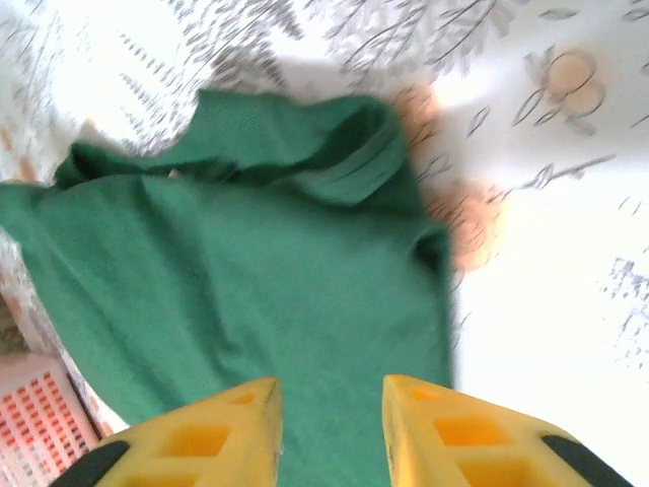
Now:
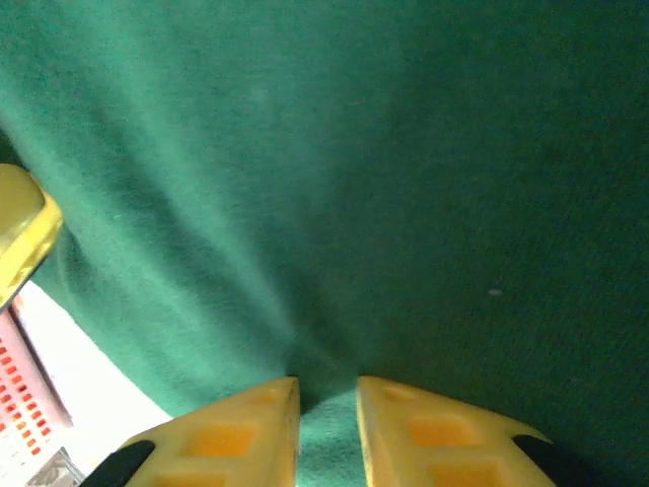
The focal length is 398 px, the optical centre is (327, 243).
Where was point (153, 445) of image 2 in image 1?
on the gripper
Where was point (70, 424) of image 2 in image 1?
out of view
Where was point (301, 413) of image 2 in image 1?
on the gripper
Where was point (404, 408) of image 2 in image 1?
on the gripper
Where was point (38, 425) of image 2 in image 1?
out of view
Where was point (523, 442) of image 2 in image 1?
on the gripper
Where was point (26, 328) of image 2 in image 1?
hidden
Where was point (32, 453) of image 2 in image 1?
out of view
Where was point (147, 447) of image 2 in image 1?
on the gripper
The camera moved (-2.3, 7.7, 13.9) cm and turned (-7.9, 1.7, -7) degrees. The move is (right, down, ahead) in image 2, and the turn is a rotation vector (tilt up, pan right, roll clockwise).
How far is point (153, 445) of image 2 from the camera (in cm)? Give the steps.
Match in image 1: it moves with the camera, so can't triangulate
Estimated depth ≈ 6.2 cm
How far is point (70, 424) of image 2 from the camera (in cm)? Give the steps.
Match in image 1: out of view, so can't triangulate
Estimated depth ≈ 40.5 cm
